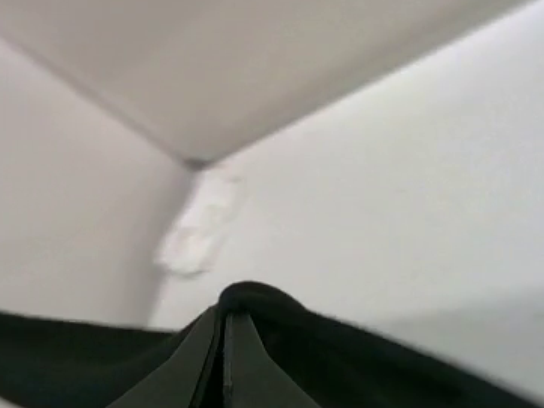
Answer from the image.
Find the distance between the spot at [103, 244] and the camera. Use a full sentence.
The distance between the lens and the spot at [103, 244] is 98.9 cm.

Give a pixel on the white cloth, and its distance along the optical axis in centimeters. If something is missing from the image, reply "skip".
[199, 229], 90.8 cm

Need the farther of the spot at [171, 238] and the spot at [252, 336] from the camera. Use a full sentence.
In terms of distance to the camera, between the spot at [171, 238] and the spot at [252, 336] the larger belongs to the spot at [171, 238].

